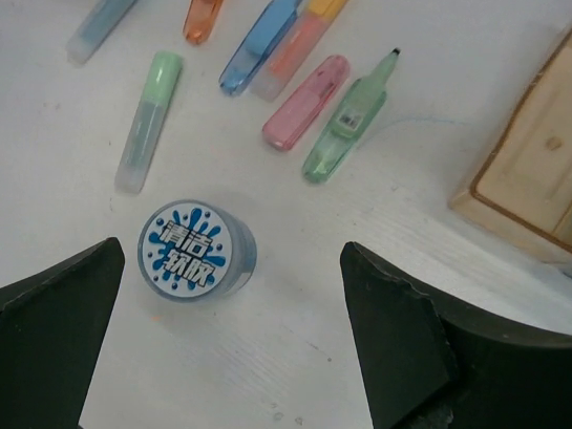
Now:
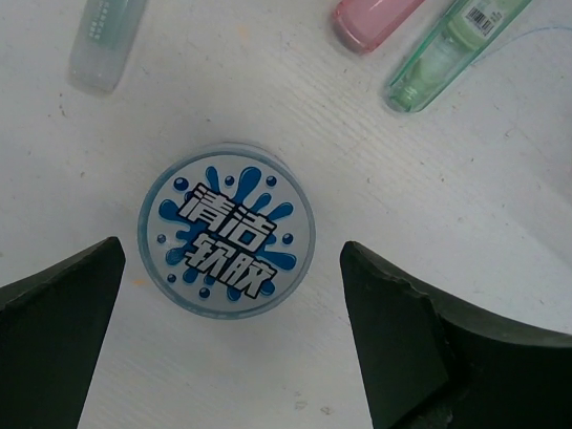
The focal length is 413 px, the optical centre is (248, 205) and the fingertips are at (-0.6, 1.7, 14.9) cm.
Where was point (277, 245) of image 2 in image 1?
[214, 252]
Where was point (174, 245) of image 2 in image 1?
[157, 258]
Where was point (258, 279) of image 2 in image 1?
[205, 274]
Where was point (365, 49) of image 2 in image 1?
[286, 149]
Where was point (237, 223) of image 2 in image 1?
[191, 241]
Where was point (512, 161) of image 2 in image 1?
[402, 205]
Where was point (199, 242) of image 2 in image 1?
[171, 254]
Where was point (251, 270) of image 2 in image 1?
[200, 268]
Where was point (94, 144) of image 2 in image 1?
[129, 226]
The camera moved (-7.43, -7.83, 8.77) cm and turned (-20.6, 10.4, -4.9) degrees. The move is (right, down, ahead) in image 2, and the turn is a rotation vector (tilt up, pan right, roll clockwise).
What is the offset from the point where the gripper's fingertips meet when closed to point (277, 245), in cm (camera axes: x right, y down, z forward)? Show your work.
Same point in image 1: (214, 252)
Lens distortion: small
Corrected for the turn = (214, 252) rotated by (20.6, -10.4, 4.9) degrees = (136, 93)
Shift in y = 93 - 245 = -152 px
Pixels from centre = 93 - 205 = -112 px
Depth = (focal length × move down - pixels from centre × move ahead) / shift = (413 × (-7.83) - (-112) × 8.77) / (-152) = (-3233.79 - (-982.24)) / (-152) = -2251.55 / (-152) = 14.8 cm
Right of the camera = (x - centre x) × depth / focal length = (277 - 248) × 14.8 / 413 = 1.0 cm
Down from the camera = (y - centre y) × depth / focal length = (245 - 205) × 14.8 / 413 = 1.4 cm
From the fingertips = (right, down, depth) - fingertips = (1.0, 1.4, 14.8) - (-0.6, 1.7, 14.9) = (1.6, -0.3, -0.1) cm
Between the fingers? yes
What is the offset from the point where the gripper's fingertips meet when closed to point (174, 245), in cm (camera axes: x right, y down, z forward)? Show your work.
Same point in image 1: (157, 258)
Lens distortion: small
Corrected for the turn = (157, 258) rotated by (20.6, -10.4, 4.9) degrees = (72, 94)
Shift in y = 94 - 245 = -151 px
Pixels from centre = 94 - 205 = -111 px
Depth = (focal length × move down - pixels from centre × move ahead) / shift = (413 × (-7.83) - (-111) × 8.77) / (-151) = (-3233.79 - (-973.47)) / (-151) = -2260.32 / (-151) = 15.0 cm
Right of the camera = (x - centre x) × depth / focal length = (174 - 248) × 15.0 / 413 = -2.7 cm
Down from the camera = (y - centre y) × depth / focal length = (245 - 205) × 15.0 / 413 = 1.5 cm
From the fingertips = (right, down, depth) - fingertips = (-2.7, 1.5, 15.0) - (-0.6, 1.7, 14.9) = (-2.1, -0.2, 0.1) cm
Between the fingers? maybe
